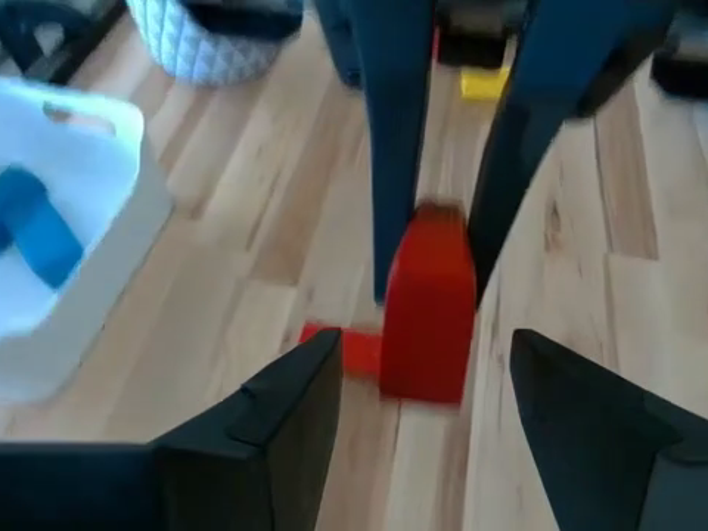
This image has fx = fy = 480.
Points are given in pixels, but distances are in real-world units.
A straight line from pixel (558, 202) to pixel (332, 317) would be 207 mm long.
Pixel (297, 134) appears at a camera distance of 434 mm.
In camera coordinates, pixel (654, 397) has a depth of 71 mm.
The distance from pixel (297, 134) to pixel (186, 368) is 224 mm.
